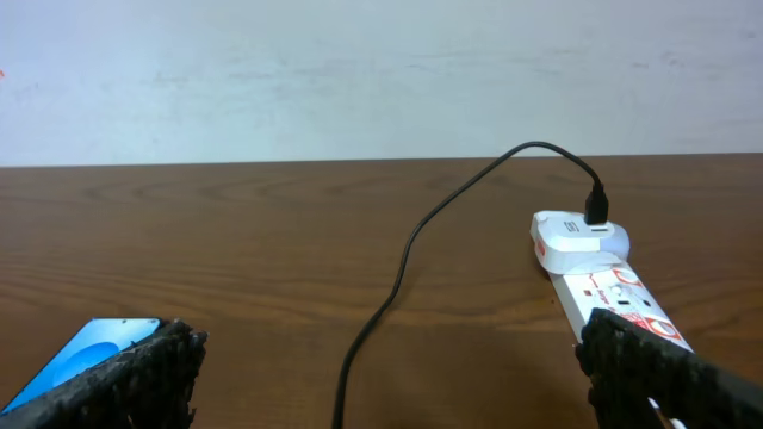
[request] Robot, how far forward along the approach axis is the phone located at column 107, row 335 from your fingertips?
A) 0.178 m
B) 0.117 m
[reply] A)
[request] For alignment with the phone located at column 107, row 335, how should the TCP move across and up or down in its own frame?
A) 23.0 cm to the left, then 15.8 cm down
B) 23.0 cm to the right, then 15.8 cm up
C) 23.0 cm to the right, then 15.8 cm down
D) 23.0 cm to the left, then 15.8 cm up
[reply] A)
